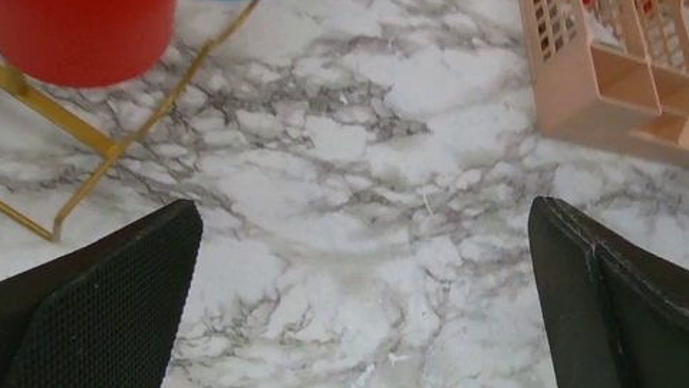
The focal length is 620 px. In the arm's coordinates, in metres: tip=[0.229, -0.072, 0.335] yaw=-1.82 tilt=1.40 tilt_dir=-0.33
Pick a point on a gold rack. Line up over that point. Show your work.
Gold rack: at (26, 97)
Going straight down, the gripper lands at: (160, 382)
Gap right in the image: about -0.117 m
Gap up in the image: about 0.158 m
Image right, in the arm's axes = (cos(yaw), sin(yaw)) = (cos(-1.82), sin(-1.82)) = (-0.247, -0.969)
Image up, in the arm's axes = (-sin(yaw), cos(yaw)) = (0.969, -0.247)
Move = gap right * image right + gap up * image up = -0.117 * (-0.247, -0.969) + 0.158 * (0.969, -0.247) = (0.182, 0.074) m
New position = tip + move = (0.229, -0.072) + (0.182, 0.074) = (0.411, 0.002) m
Length of the move = sqrt(0.182^2 + 0.074^2) = 0.196 m
Lined up before the move (within 0.02 m)? 0.196 >= 0.02, so no
